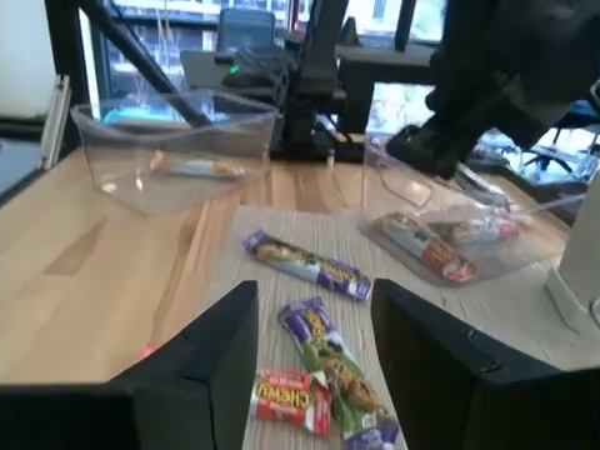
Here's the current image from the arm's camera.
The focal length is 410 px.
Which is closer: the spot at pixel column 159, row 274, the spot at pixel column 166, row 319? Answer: spot at pixel column 166, row 319
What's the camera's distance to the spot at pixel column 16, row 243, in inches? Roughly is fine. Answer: 15
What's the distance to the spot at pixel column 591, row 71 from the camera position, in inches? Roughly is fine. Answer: 12
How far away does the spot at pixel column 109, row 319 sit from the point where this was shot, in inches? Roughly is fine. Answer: 12
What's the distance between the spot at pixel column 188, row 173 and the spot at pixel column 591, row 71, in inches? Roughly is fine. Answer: 15
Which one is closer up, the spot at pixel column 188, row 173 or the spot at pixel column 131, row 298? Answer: spot at pixel column 131, row 298
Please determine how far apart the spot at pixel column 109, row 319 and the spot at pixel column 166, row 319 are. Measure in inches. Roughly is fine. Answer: 2
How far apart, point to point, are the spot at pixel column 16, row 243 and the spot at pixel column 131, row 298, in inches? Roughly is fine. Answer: 6
